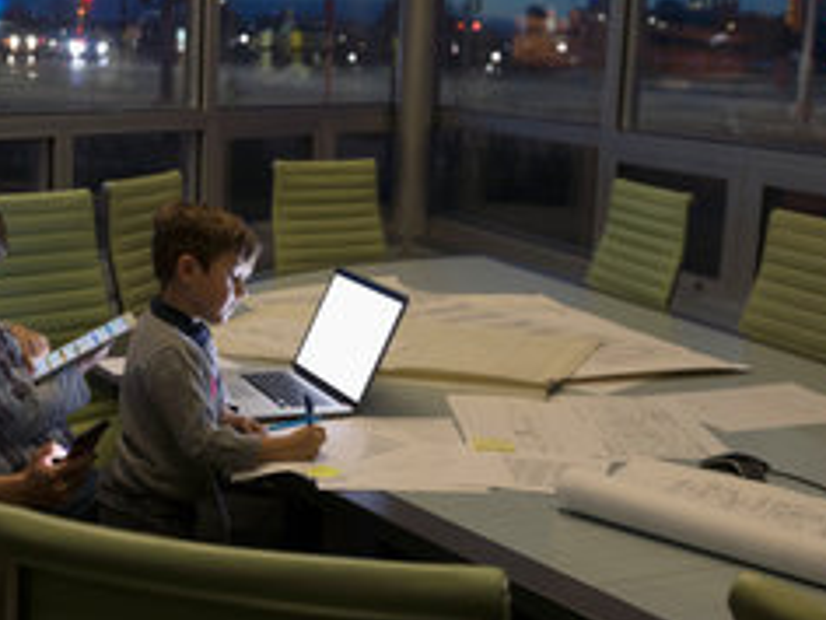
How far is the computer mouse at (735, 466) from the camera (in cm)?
210.6
